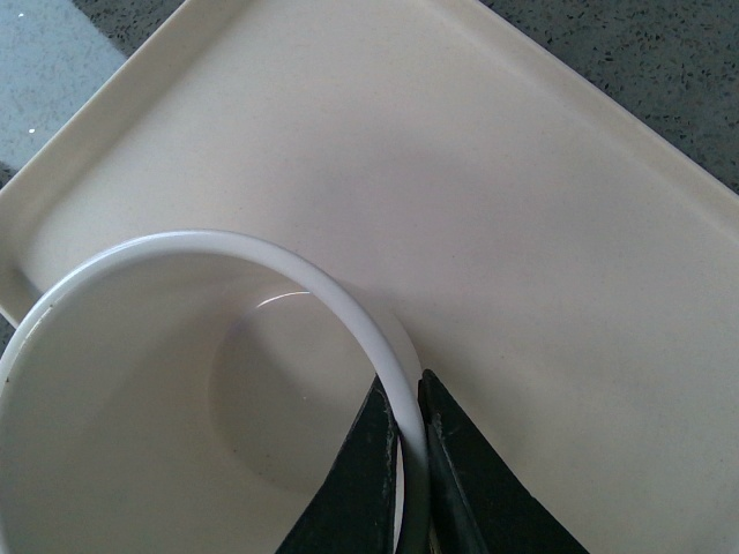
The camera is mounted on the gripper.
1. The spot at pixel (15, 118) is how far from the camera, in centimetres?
Maybe 20.2 centimetres.
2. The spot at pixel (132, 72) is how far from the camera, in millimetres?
I'd estimate 190 millimetres.
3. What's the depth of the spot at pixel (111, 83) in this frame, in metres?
About 0.189 metres from the camera.
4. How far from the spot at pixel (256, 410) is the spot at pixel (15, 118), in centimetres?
Straight line: 16.9 centimetres.
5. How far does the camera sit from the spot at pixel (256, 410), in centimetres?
Roughly 17.4 centimetres from the viewpoint.
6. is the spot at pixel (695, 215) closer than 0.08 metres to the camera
nope
